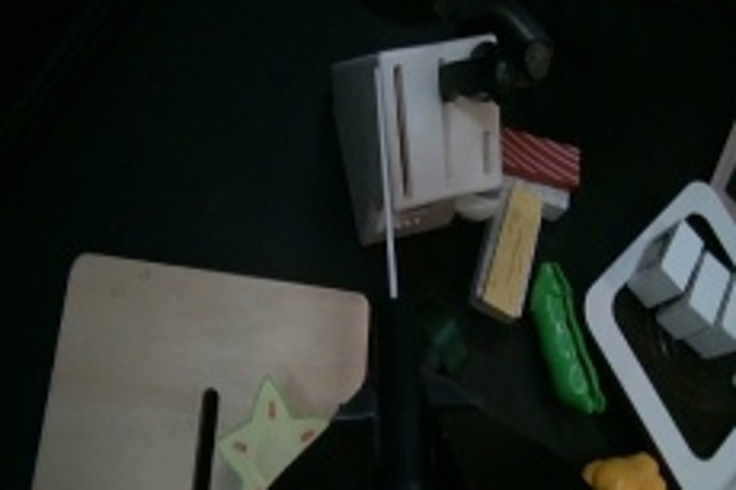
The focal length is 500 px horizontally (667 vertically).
Input: Someone sees this photo directly on a screen. Which half, right or left, should they look at to find the part of the wooden board at pixel column 171, row 385?
[A] left
[B] right
Output: A
Input: If a hand at the photo's centre retreats from the wooden board at pixel column 171, row 385, does it go right or left?
[A] right
[B] left
Output: A
